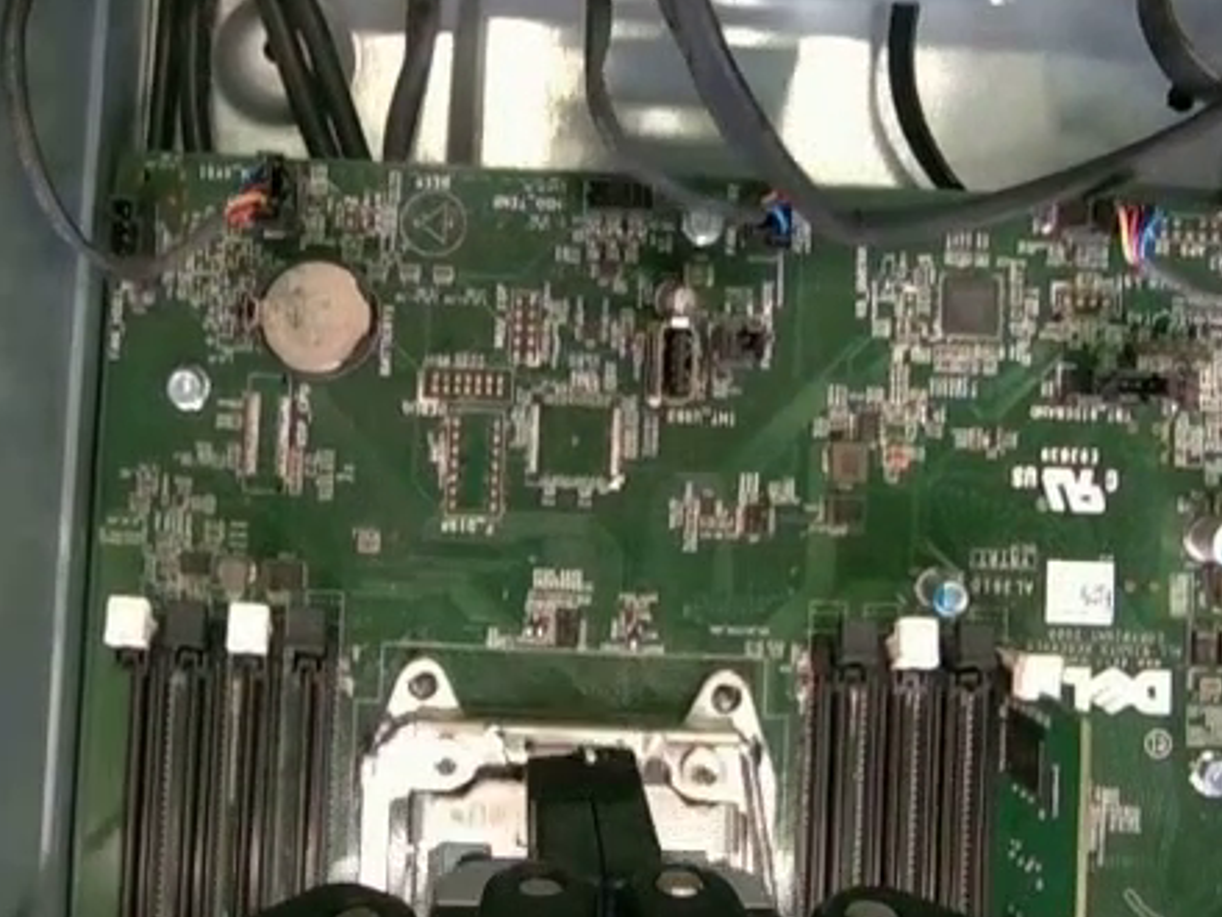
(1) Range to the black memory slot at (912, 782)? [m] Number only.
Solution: 0.200
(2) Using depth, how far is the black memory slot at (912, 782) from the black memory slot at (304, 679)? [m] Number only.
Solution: 0.112
